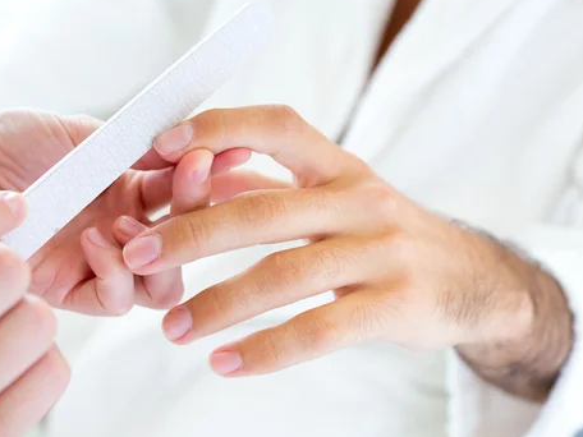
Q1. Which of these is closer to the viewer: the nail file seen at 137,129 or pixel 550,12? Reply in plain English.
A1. Going with the nail file seen at 137,129.

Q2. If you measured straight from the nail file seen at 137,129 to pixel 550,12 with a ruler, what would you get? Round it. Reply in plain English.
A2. 30 centimeters

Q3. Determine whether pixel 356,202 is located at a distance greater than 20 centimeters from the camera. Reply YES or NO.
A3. YES

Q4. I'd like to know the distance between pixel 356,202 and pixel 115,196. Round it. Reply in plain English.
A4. Around 11 centimeters.

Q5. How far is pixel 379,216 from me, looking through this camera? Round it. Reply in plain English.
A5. Depth: 49 centimeters.

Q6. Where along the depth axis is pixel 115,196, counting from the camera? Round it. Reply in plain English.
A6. Estimated at 52 centimeters.

